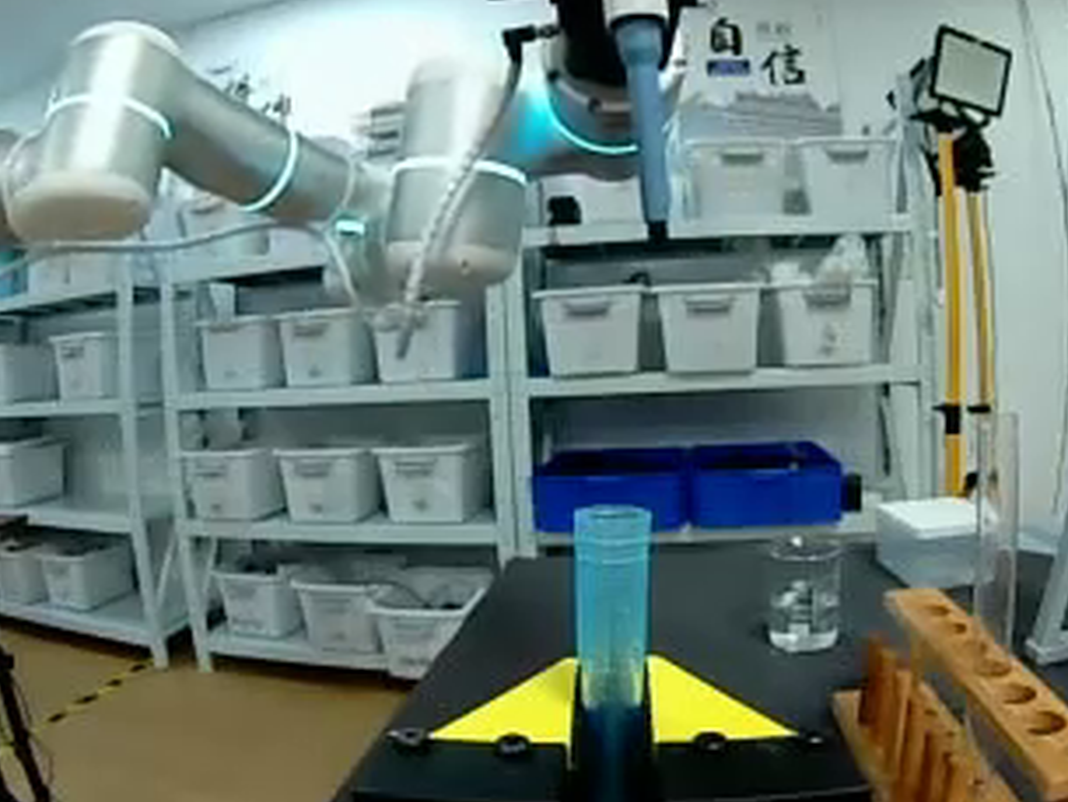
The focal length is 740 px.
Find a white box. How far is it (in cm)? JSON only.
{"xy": [709, 316], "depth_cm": 191.6}
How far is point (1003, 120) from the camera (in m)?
2.415
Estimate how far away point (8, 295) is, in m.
2.403
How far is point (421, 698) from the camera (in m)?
0.496
